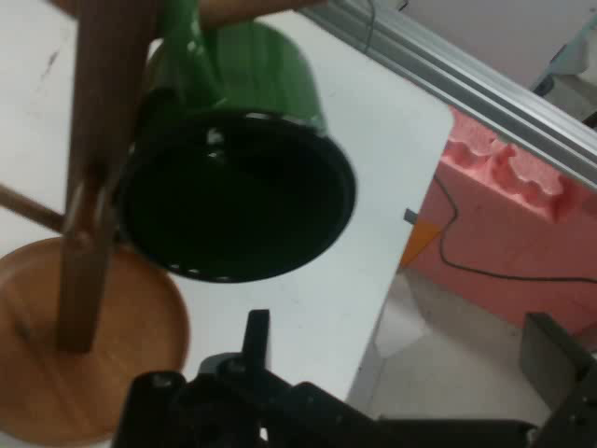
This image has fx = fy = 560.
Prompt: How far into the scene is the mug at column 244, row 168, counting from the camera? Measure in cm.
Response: 28 cm

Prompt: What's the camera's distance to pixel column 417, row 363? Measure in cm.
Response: 126 cm

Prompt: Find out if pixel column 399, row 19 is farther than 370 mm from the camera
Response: yep

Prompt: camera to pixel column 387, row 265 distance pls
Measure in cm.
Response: 53 cm

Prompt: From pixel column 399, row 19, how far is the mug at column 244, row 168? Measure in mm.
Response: 705 mm

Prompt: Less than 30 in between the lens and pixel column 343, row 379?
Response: yep

